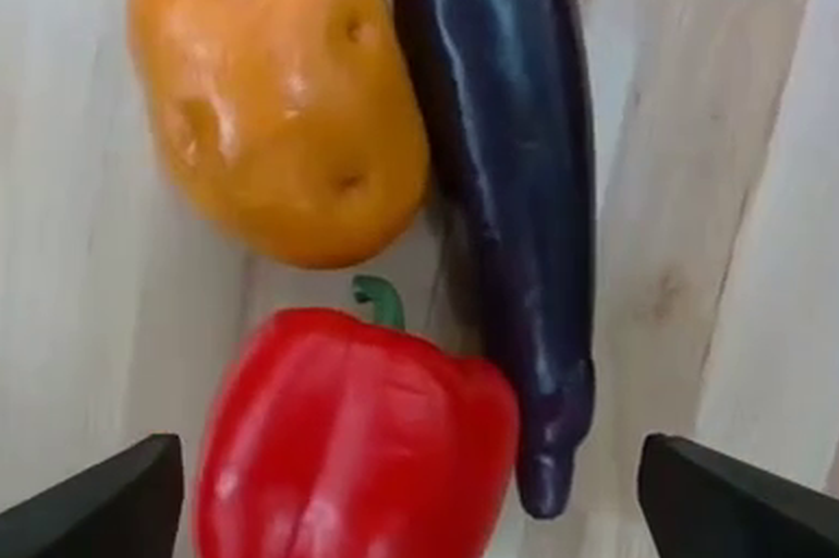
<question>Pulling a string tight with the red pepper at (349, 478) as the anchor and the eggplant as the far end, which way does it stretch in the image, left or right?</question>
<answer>right</answer>
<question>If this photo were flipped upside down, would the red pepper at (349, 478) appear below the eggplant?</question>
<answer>no</answer>
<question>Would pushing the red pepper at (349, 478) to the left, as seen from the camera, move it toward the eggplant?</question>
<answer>no</answer>
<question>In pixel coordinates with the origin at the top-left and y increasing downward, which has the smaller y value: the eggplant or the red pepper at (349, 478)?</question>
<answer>the eggplant</answer>
